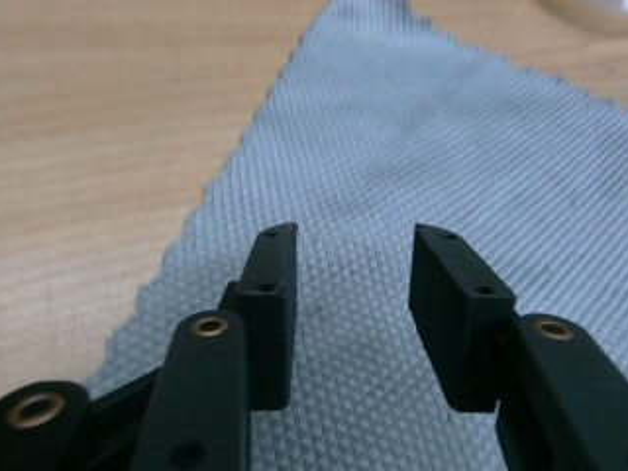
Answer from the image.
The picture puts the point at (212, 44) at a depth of 180 millimetres.
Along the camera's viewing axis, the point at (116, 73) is 162 millimetres out.
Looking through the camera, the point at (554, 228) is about 165 millimetres away.
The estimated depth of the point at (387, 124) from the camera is 173 millimetres.
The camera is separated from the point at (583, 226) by 169 millimetres.
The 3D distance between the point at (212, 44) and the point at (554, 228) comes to 158 millimetres.
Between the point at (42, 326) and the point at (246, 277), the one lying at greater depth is the point at (42, 326).
